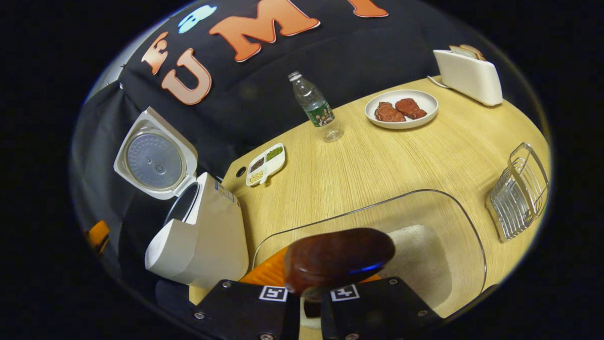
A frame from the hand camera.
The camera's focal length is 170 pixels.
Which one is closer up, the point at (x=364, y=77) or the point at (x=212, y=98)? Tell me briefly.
That's the point at (x=364, y=77).
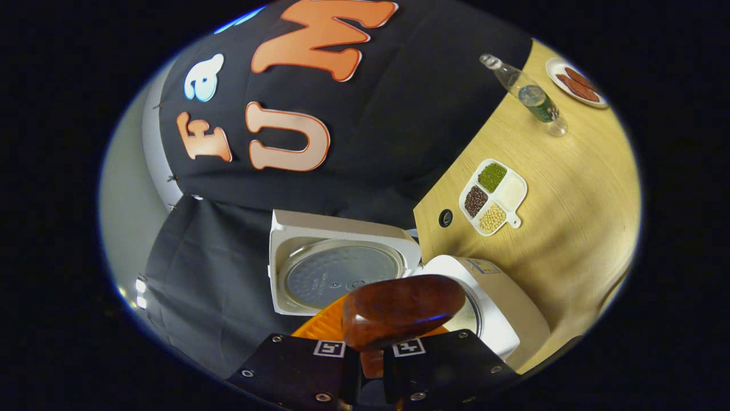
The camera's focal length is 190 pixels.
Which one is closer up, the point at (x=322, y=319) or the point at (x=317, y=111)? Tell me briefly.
That's the point at (x=322, y=319).
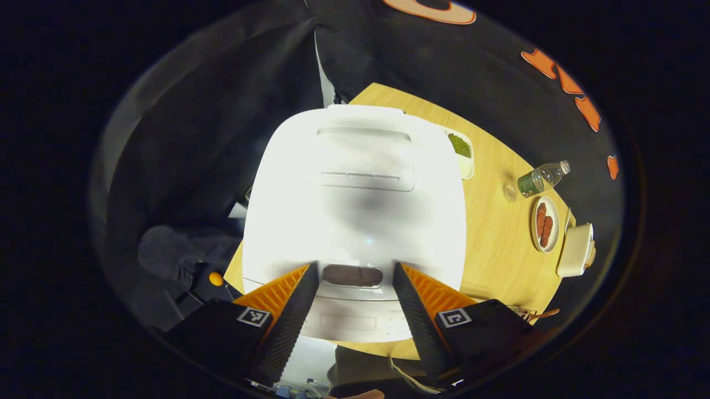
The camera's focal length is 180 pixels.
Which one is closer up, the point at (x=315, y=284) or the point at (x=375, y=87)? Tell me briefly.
That's the point at (x=315, y=284).
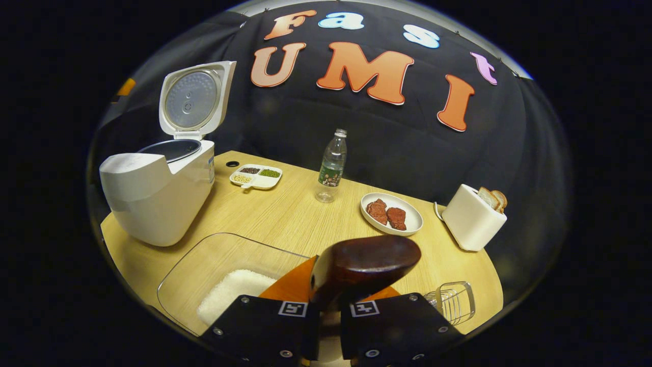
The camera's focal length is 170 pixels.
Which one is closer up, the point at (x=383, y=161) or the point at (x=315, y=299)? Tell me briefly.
That's the point at (x=315, y=299).
